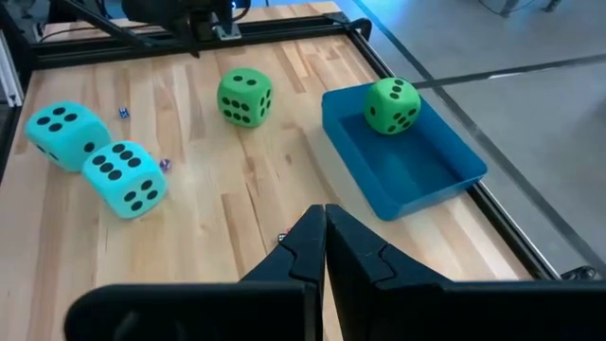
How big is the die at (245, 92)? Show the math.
True span ≈ 10.5 cm
Edge pixels: (245, 68), (245, 126)
Apparent span = 126 - 68 = 58 px
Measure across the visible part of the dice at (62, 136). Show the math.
True span ≈ 8.8 cm
Edge pixels: (45, 154), (89, 110)
Apparent span = sqrt((89 - 45)^2 + (154 - 110)^2) = 62 px
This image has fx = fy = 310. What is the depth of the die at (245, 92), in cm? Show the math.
Depth = focal length * true span / apparent span = 310 * 10.5 / 58 = 56.1 cm
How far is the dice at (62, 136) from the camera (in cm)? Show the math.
Depth = focal length * true span / apparent span = 310 * 8.8 / 62 = 44.0 cm
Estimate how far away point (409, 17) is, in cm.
273.1
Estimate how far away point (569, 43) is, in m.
2.628
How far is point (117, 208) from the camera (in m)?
0.422
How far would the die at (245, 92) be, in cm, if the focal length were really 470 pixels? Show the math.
Depth = focal length * true span / apparent span = 470 * 10.5 / 58 = 85.1 cm
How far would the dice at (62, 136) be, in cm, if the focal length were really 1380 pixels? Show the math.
Depth = focal length * true span / apparent span = 1380 * 8.8 / 62 = 195.9 cm
